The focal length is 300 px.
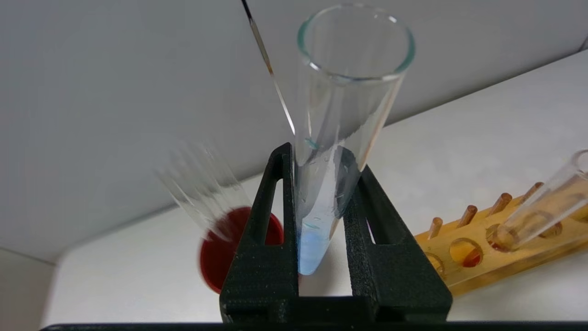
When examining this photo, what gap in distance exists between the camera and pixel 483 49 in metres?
0.356

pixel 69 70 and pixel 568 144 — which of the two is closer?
pixel 69 70

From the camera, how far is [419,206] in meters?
0.333

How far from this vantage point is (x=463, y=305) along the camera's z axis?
0.270 meters

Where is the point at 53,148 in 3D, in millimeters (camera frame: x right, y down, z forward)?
(-247, -16, 305)

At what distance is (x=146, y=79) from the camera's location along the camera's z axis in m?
0.278

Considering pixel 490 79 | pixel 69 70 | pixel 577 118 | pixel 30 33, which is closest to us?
pixel 30 33

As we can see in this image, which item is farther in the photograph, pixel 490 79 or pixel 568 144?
pixel 490 79

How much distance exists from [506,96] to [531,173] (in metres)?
0.118

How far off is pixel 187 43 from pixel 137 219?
0.944 ft

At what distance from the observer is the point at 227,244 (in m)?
0.295

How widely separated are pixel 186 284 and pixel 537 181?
41.3cm

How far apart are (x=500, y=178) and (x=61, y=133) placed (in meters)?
0.467

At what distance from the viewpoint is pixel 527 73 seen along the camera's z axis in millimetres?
393

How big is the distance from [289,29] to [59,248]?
45.0 cm

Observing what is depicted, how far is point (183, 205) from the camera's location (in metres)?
0.431

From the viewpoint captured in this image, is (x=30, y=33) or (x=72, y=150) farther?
(x=72, y=150)

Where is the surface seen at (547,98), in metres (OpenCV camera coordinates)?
(0.319, -0.081, 0.365)

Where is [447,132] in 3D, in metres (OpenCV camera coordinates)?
(0.200, -0.040, 0.377)

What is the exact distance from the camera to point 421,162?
36.3cm

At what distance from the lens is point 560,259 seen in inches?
10.65

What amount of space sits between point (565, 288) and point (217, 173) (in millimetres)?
385

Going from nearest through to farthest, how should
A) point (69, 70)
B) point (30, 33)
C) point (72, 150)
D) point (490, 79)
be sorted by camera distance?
point (30, 33)
point (69, 70)
point (72, 150)
point (490, 79)
